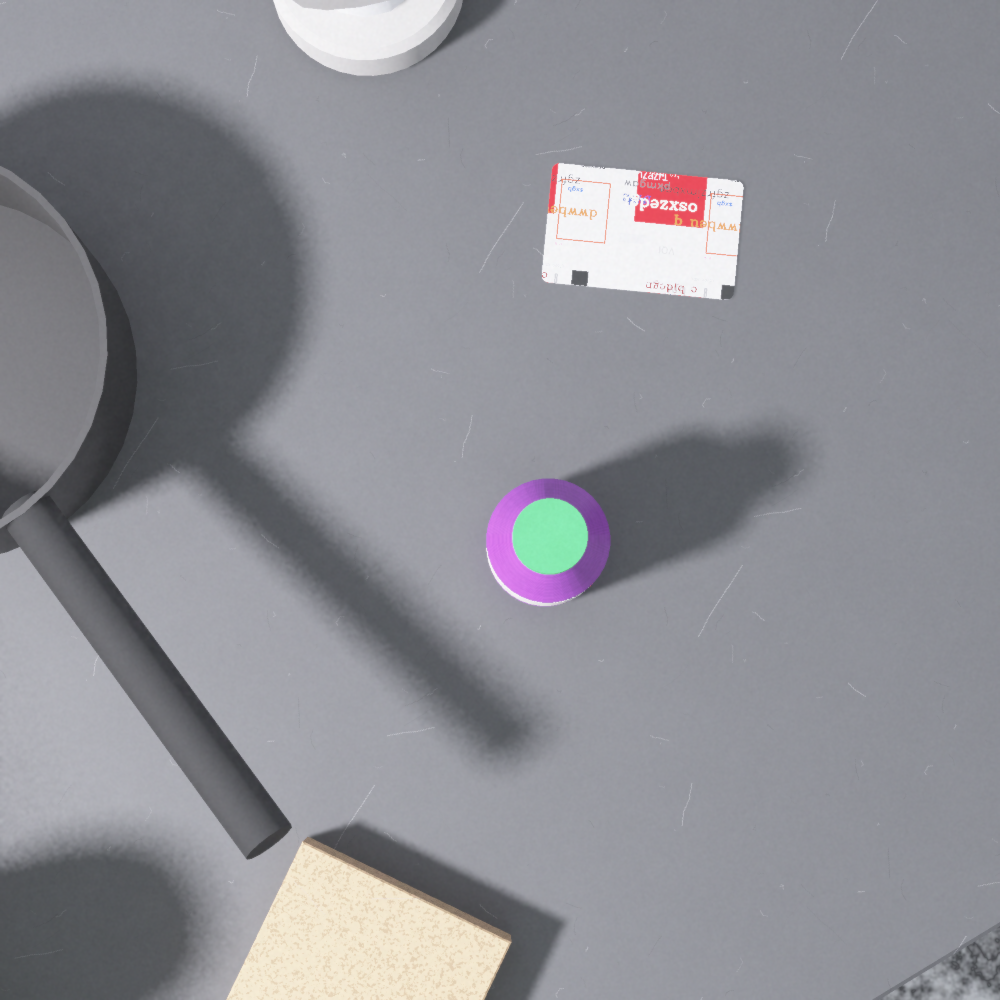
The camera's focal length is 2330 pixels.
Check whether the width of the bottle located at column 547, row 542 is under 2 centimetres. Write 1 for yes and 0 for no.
0
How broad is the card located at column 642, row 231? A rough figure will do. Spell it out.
Five centimetres.
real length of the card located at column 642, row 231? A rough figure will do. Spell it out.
Nine centimetres.
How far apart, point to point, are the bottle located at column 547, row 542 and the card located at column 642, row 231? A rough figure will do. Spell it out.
Eighteen centimetres.
